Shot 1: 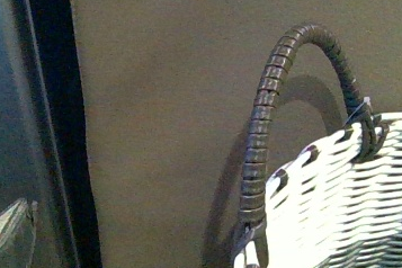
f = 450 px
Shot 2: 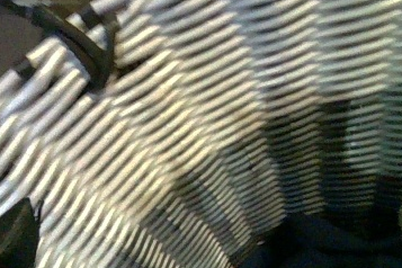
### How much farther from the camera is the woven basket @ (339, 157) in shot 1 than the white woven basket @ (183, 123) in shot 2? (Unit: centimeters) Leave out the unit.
5.7

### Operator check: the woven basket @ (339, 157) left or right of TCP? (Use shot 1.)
right

